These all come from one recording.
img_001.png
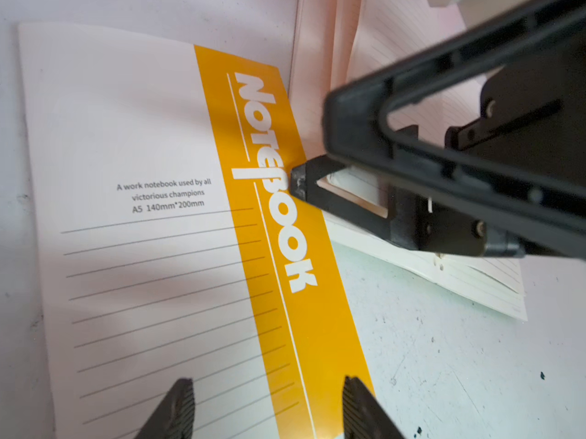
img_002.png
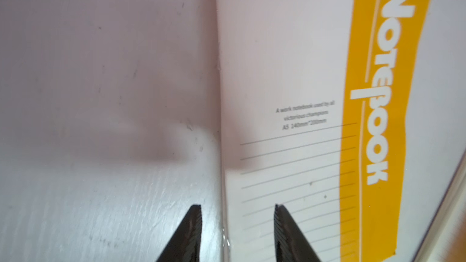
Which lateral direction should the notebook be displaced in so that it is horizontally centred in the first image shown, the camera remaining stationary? right
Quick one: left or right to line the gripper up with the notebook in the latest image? right
